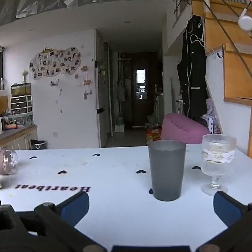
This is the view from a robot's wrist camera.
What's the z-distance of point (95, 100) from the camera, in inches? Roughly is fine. about 119 inches
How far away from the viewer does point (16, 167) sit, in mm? about 564 millimetres
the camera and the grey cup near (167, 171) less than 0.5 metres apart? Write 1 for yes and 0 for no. 1
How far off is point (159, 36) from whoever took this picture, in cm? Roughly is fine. about 337 centimetres
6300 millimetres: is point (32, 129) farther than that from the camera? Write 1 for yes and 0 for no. 0
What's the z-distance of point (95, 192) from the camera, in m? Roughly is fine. about 0.43 metres
